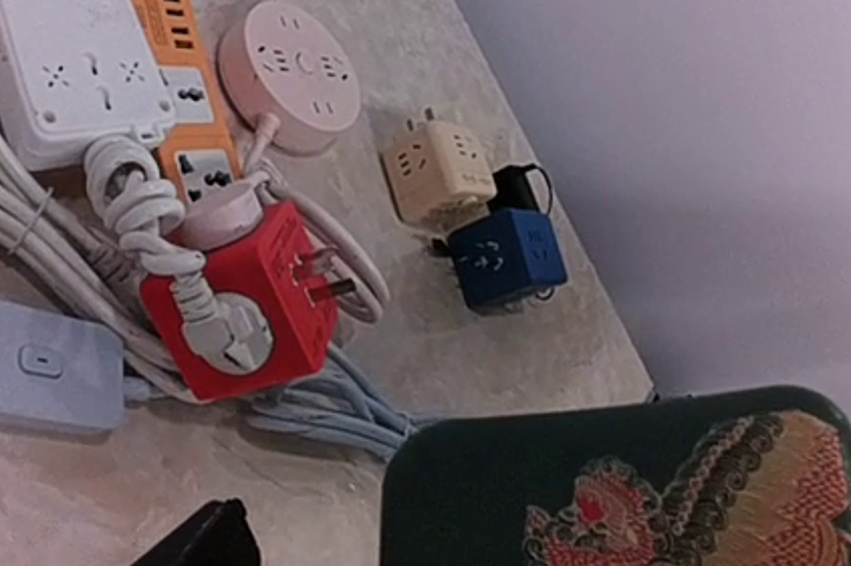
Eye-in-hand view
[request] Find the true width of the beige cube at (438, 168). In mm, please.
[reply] Approximately 73 mm.
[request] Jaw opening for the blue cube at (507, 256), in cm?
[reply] Approximately 7.9 cm.
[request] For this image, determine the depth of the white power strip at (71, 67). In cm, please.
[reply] Approximately 25.9 cm.
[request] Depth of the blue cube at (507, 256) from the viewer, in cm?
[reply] Approximately 51.1 cm.
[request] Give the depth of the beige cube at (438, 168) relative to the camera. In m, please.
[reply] Approximately 0.485 m.
